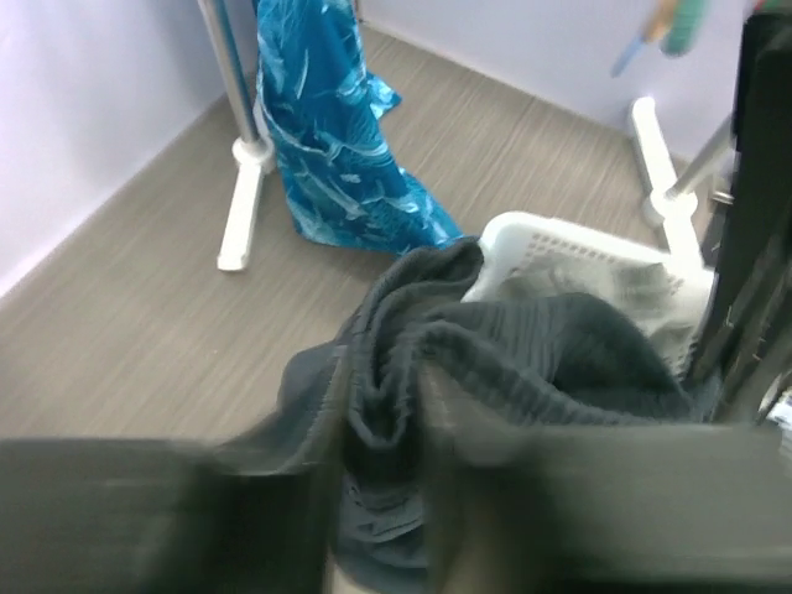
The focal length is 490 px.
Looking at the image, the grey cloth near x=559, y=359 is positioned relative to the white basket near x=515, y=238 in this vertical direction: down.
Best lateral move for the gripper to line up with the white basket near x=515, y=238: right.
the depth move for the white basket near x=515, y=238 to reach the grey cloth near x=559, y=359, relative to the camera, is closer
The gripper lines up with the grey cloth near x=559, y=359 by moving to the right.
